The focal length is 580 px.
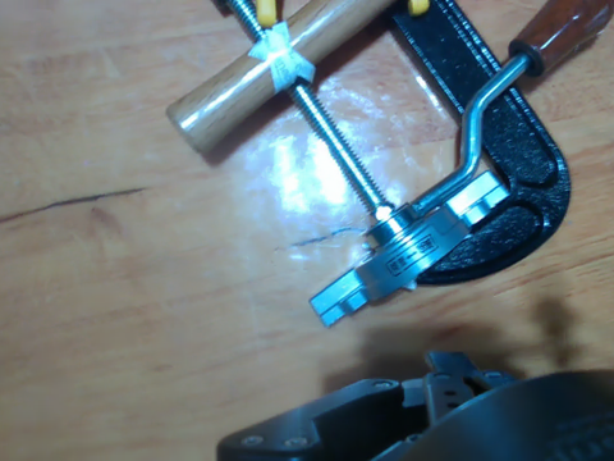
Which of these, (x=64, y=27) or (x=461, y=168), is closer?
(x=461, y=168)

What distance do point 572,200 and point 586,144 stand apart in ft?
0.135

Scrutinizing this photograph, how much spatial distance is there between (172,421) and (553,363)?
0.272 meters

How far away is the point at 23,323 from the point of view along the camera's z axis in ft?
1.390

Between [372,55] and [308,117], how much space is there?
0.225ft

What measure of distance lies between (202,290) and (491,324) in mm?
206

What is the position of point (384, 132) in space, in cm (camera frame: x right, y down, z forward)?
(5.5, -7.0, 40.9)

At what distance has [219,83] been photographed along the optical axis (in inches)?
14.35

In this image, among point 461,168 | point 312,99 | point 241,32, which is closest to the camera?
point 461,168

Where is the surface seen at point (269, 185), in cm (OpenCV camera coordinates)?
(-2.7, -3.2, 41.4)

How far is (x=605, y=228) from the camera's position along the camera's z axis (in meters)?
0.397

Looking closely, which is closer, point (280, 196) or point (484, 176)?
point (484, 176)

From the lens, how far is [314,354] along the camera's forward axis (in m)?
0.410

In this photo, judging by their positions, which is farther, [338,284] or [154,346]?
[154,346]

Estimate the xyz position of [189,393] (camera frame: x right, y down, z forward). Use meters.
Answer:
(-0.082, 0.115, 0.416)

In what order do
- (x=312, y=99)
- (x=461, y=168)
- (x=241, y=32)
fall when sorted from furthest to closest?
(x=241, y=32)
(x=312, y=99)
(x=461, y=168)

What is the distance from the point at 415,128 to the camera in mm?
408

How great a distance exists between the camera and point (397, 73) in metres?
0.409

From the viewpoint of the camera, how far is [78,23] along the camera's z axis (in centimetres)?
42.2

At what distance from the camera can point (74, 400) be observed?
42.1 cm

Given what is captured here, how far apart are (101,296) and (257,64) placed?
196mm

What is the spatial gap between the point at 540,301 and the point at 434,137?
0.138 metres

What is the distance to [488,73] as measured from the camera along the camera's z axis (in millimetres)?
391
